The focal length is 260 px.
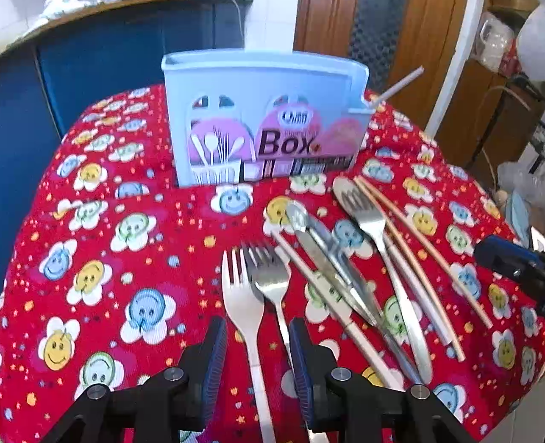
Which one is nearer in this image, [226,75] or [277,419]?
[277,419]

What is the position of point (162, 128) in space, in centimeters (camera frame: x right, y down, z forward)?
(-13.6, -12.3, 29.9)

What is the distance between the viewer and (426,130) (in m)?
1.33

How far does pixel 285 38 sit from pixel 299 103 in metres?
1.42

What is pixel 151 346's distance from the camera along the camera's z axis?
5.14 inches

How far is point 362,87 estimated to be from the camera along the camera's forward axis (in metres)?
0.24

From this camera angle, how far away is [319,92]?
0.19 metres

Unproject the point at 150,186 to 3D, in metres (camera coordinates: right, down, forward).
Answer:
(-0.122, -0.038, 0.244)

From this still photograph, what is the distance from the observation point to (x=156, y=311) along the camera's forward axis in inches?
5.76

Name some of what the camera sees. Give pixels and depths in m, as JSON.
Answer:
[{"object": "pale blue utensil box", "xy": [266, 106], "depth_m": 0.189}, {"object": "spoon", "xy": [342, 188], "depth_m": 0.229}, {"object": "steel fork", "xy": [273, 278], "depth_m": 0.161}, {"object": "red flower-print tablecloth", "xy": [105, 238], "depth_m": 0.179}, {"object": "white fork", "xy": [243, 301], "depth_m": 0.156}, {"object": "knife", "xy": [334, 280], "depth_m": 0.171}]

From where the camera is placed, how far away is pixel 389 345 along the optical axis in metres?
0.14

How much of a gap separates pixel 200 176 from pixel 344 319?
165 millimetres

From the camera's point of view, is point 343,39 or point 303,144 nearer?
point 303,144

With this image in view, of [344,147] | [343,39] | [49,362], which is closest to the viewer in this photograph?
[49,362]

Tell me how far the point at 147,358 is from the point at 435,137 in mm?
1643

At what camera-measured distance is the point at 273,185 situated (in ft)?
0.77

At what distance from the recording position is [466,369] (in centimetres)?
12.8

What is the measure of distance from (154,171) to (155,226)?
0.10 m
